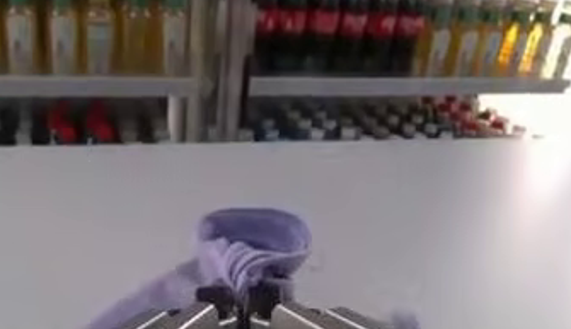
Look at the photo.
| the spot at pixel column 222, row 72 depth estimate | 105 cm |
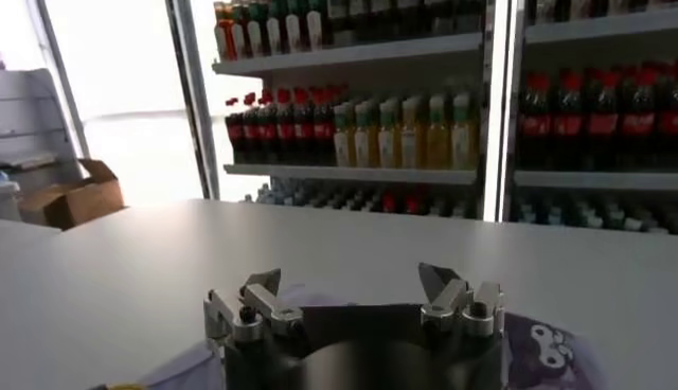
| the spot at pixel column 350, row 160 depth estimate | 113 cm |
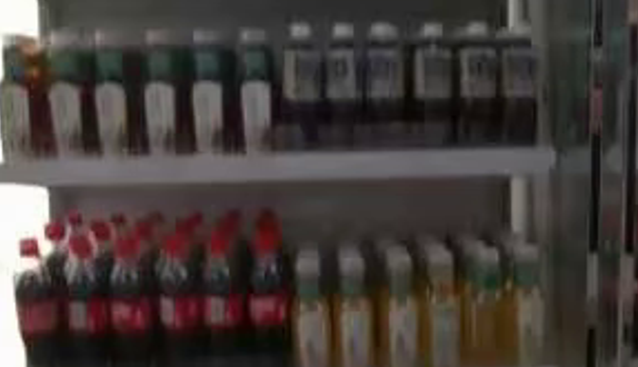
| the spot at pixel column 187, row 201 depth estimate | 103 cm |
